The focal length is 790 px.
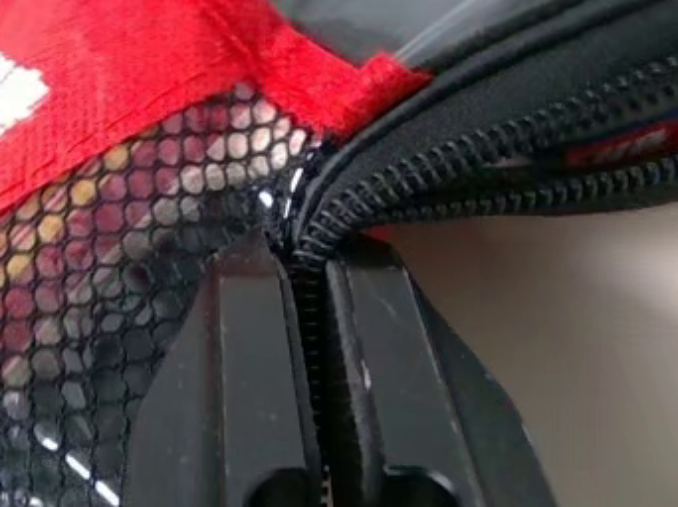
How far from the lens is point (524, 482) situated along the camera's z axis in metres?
0.066

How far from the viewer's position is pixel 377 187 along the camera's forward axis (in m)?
0.087

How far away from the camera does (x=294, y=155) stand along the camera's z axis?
3.74 inches

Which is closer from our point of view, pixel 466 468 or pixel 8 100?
pixel 466 468

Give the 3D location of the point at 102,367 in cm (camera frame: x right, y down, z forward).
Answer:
(-3.0, 1.5, 9.7)

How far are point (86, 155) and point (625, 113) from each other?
0.207ft

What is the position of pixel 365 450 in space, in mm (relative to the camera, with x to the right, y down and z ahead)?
(2, 16, 67)

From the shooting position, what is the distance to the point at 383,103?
9.1cm

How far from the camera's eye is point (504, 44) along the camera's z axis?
0.086 meters

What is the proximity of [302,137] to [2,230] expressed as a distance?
0.137ft

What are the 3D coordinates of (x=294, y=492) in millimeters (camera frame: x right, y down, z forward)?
(-4, 19, 63)

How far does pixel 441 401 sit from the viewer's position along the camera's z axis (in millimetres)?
71

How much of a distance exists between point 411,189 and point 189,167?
0.028m

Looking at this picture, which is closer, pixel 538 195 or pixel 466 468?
pixel 466 468

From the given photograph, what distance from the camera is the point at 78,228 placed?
0.322 feet

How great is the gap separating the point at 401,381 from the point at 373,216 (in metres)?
0.023

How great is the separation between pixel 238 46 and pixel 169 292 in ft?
0.107

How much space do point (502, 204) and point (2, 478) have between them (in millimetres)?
71

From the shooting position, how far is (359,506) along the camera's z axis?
0.068 metres

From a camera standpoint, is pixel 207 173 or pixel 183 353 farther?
pixel 207 173

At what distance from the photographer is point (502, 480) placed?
0.066m
